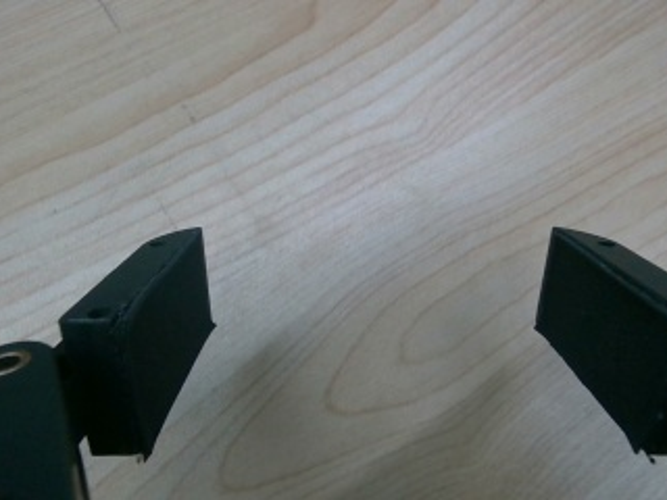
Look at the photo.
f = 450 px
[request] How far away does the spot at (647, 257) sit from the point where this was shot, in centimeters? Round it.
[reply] 12 cm
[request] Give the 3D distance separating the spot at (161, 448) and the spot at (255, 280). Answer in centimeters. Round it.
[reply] 5 cm
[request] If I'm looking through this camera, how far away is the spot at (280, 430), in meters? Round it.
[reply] 0.11 m
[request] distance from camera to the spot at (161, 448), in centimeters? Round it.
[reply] 11 cm
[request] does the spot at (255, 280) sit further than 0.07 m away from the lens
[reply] yes
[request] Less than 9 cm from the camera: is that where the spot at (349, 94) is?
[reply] no
